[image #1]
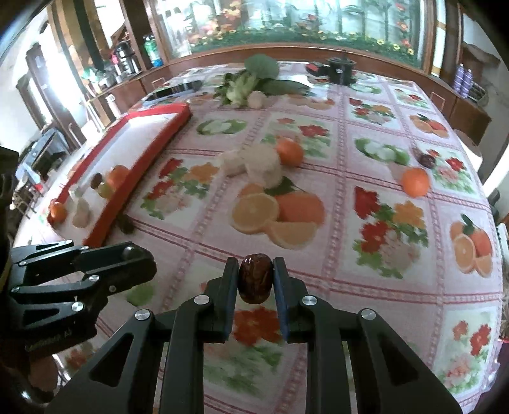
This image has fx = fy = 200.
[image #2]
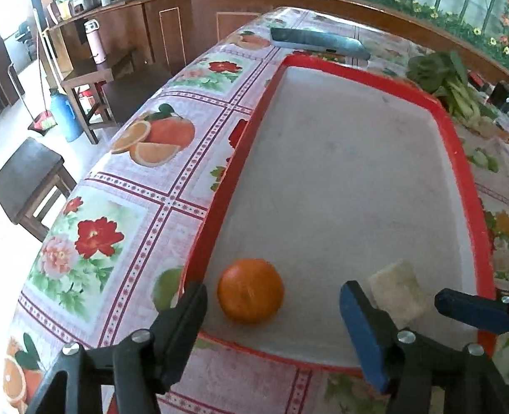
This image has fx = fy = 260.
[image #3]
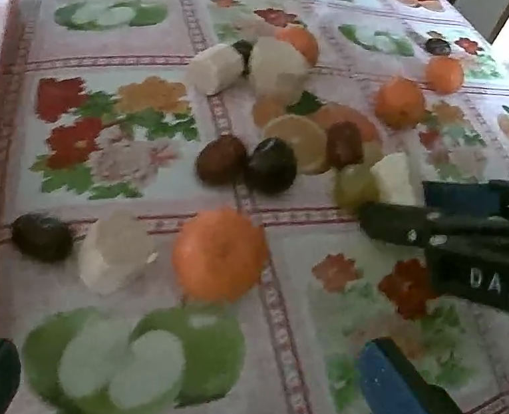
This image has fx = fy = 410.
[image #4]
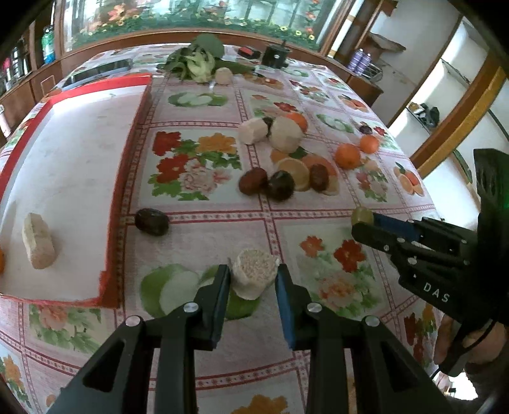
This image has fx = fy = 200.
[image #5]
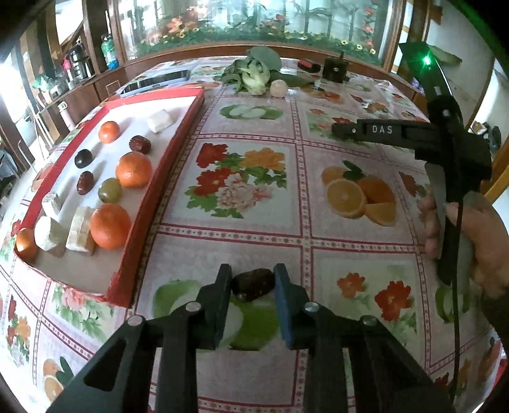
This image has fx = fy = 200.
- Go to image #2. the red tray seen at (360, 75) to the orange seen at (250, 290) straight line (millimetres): 273
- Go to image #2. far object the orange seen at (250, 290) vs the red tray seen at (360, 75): red tray
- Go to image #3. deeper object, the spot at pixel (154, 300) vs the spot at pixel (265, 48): spot at pixel (265, 48)
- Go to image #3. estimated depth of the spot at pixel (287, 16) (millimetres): 332
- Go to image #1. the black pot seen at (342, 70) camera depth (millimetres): 317
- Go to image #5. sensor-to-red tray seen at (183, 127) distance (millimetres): 179
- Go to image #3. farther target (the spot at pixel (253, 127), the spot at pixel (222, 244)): spot at pixel (253, 127)
